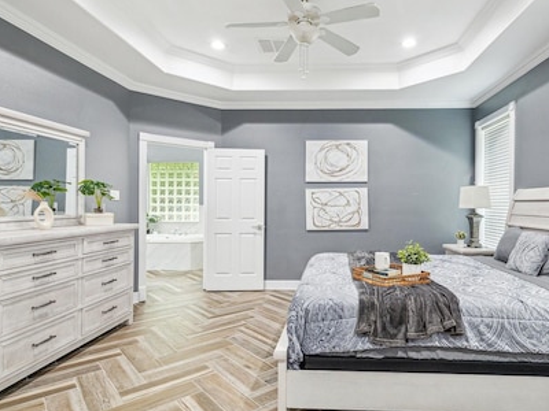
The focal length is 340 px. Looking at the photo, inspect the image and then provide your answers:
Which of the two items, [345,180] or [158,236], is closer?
[345,180]

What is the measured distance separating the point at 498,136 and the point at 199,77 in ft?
12.4

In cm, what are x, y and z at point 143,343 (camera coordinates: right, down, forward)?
(-112, 122, 317)

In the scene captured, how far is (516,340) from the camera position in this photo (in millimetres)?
1607

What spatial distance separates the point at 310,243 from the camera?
4.83 meters

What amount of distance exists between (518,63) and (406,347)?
3.23 meters

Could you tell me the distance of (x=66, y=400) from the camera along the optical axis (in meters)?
2.31

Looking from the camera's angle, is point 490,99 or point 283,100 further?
point 283,100

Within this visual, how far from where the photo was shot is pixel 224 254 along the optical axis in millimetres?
4827

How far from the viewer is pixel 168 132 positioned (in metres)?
4.74

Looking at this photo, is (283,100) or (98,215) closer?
(98,215)

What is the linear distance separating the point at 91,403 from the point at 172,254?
416cm

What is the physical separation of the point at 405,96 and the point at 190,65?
2789 millimetres

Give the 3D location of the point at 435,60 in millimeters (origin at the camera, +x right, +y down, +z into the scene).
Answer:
(1913, -1700, 3692)

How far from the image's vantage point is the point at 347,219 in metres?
4.72

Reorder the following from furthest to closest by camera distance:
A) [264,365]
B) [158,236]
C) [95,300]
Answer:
[158,236]
[95,300]
[264,365]

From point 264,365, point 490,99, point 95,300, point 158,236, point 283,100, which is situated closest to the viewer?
point 264,365

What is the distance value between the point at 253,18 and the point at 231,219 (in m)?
2.58

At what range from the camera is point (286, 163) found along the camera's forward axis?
4.89 meters

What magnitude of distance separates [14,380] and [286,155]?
3.60 meters

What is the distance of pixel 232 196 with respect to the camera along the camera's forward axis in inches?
189

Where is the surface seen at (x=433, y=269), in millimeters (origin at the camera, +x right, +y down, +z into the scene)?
(1314, 523, 2591)

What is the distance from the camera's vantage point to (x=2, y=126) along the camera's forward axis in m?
2.84
